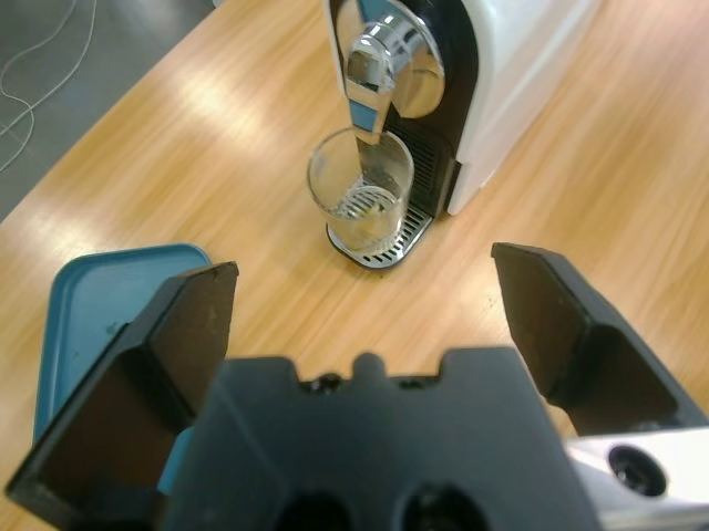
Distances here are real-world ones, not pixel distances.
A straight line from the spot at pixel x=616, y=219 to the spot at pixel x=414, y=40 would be 27.3 centimetres long.
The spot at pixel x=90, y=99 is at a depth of 141.6 centimetres.
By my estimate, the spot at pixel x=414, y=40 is 14.8 centimetres from the camera.
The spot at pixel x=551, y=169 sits 32.7 centimetres from the camera.
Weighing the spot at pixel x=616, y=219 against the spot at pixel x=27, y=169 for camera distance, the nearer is the spot at pixel x=616, y=219.
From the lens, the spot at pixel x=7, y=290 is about 34.6 centimetres away.
